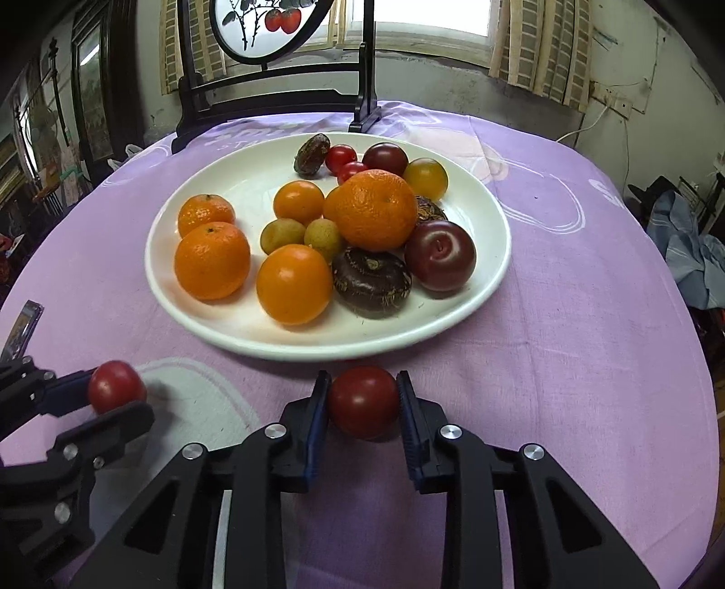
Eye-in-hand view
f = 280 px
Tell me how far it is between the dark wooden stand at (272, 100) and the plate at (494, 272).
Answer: 44.4 centimeters.
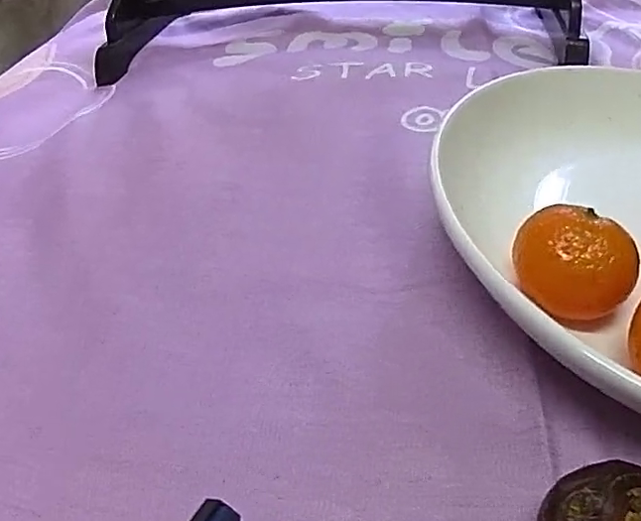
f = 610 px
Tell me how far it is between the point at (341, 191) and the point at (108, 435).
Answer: 14.7 centimeters.
